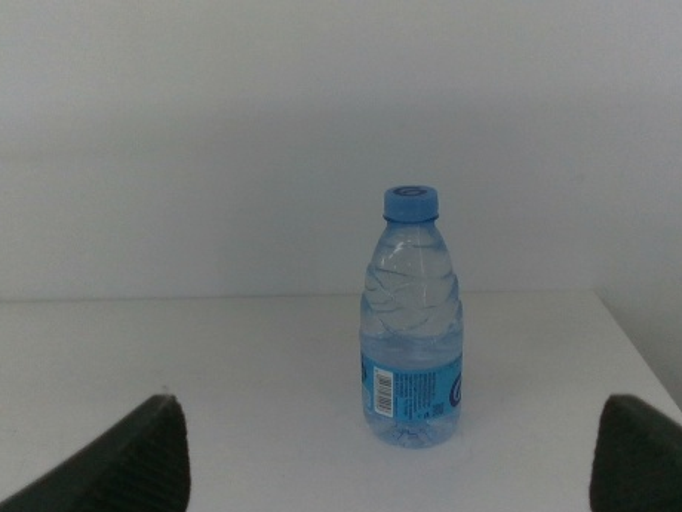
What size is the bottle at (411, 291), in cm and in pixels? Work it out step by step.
Actual size ≈ 16.3 cm
Opposite edges: (411, 186), (411, 447)
Size in the image = 447 − 186 = 261 px
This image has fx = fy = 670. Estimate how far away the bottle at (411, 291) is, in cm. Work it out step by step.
Depth = focal length × actual size / size in the image = 670 × 16.3 / 261 = 41.8 cm
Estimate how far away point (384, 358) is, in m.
0.403
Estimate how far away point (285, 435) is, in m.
0.440
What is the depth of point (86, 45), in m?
0.558
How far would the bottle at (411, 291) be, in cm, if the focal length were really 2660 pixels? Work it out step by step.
Depth = focal length × actual size / size in the image = 2660 × 16.3 / 261 = 166.1 cm
